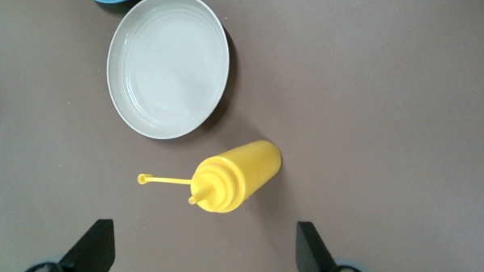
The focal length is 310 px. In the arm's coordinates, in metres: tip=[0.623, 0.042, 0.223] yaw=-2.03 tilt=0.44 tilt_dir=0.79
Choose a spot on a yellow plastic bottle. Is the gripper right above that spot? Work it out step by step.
Yellow plastic bottle: at (225, 179)
Going straight down, the gripper lands at: (295, 167)
Gap right in the image: about -0.027 m
Gap up in the image: about 0.009 m, ignoring height (the point only appears below the landing spot because of the viewpoint)
Image right, in the arm's axes = (cos(yaw), sin(yaw)) = (cos(-2.03), sin(-2.03)) = (-0.443, -0.896)
Image up, in the arm's axes = (-sin(yaw), cos(yaw)) = (0.896, -0.443)
Move = gap right * image right + gap up * image up = -0.027 * (-0.443, -0.896) + 0.009 * (0.896, -0.443) = (0.020, 0.020) m
Goal = tip + move = (0.623, 0.042) + (0.020, 0.020) = (0.643, 0.062) m
Distance to move = sqrt(0.020^2 + 0.020^2) = 0.028 m
Lined up (within 0.02 m)? 0.028 >= 0.02, so no
